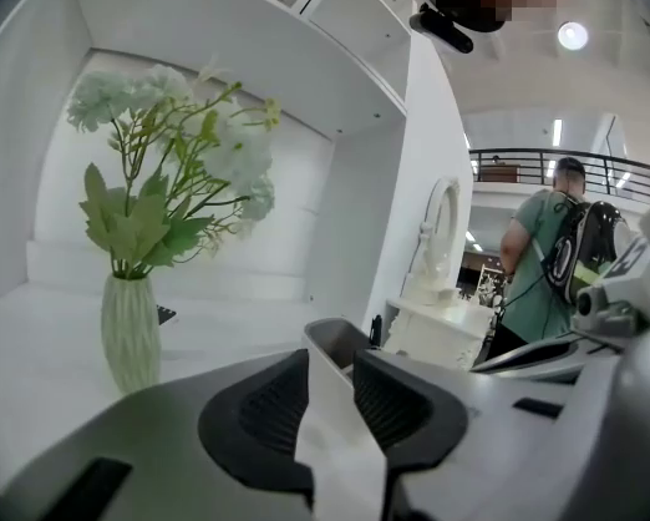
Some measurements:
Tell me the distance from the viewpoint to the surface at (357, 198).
42.6 centimetres
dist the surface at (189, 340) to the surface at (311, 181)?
47.3 centimetres
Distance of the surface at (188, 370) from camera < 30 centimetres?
yes
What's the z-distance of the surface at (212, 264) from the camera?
39.3 centimetres
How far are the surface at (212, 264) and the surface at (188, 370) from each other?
25.8 centimetres
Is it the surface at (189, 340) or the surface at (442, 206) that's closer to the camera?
the surface at (189, 340)
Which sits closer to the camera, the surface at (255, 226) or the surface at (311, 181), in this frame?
the surface at (255, 226)
